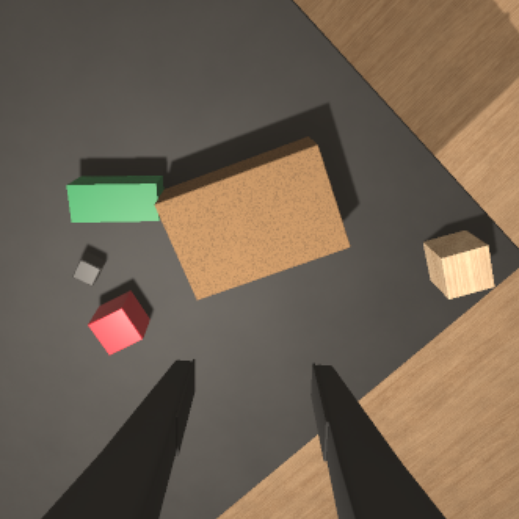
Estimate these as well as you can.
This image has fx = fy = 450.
If we only count the gripper's forward direction, how far is the spot at pixel 322,132 from the fingertips?

Approximately 35.0 centimetres.

gap between jaw tips and the block @ 115,198?

Approximately 33.9 centimetres.

The cube @ 458,264: left or right of the hand?

For the cube @ 458,264, it's right.

If the end effector wanted to touch the spot at pixel 229,110, how should it shift along each of its own axes?

About 2.9 centimetres left, 9.6 centimetres up and 34.3 centimetres forward.

Could you estimate how far the box @ 253,218 is from the camera?

The camera is 42.7 centimetres from the box @ 253,218.

How far off is the block @ 119,323 from the hand's fingertips?

I'd put it at 37.4 centimetres.

